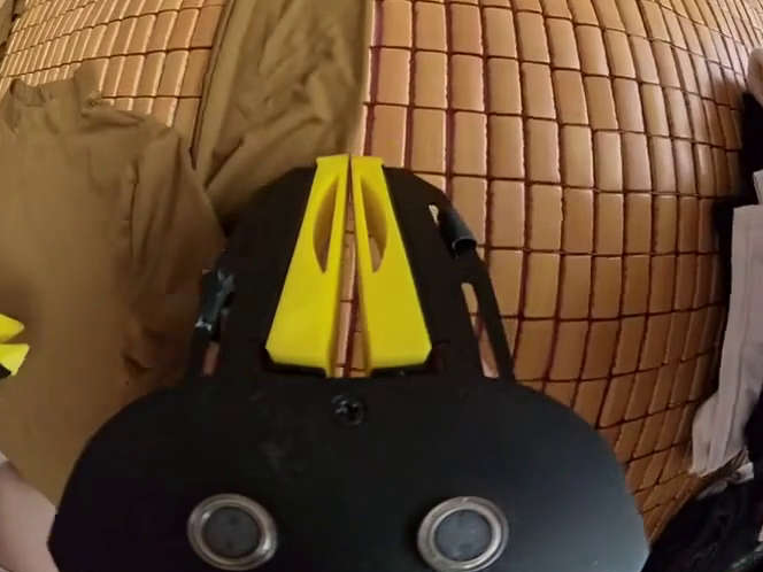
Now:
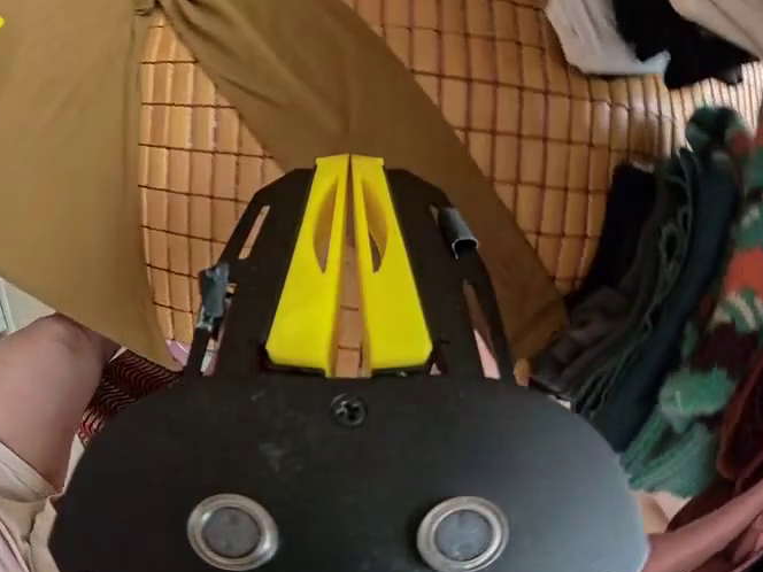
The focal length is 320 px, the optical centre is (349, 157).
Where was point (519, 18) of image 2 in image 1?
[658, 431]
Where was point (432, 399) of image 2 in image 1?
on the gripper
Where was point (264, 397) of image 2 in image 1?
on the gripper
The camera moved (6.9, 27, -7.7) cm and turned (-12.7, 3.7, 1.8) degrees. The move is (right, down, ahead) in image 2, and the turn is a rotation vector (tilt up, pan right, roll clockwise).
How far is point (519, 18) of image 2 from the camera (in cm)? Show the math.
Match in image 1: (658, 431)
Lens distortion: too large to triangulate
Depth ≈ 23.2 cm
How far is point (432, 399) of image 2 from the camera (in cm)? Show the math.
Match in image 1: it moves with the camera, so can't triangulate
Depth ≈ 4.4 cm
